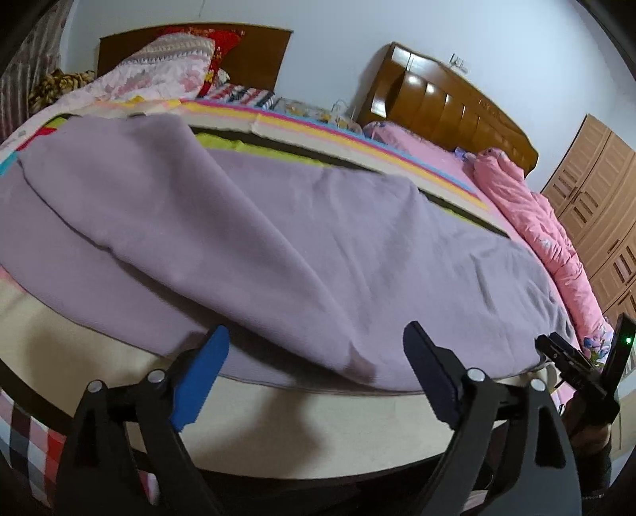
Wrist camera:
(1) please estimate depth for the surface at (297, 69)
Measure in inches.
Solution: Around 48in.
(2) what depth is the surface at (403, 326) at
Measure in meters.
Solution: That's 0.17m.
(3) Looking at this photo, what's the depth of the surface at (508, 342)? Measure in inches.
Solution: The surface at (508, 342) sits about 7in away.
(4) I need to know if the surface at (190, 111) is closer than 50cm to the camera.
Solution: yep
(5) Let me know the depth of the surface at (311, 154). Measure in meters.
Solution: About 0.34m from the camera.
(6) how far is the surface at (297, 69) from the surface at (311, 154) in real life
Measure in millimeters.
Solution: 1383mm or so.
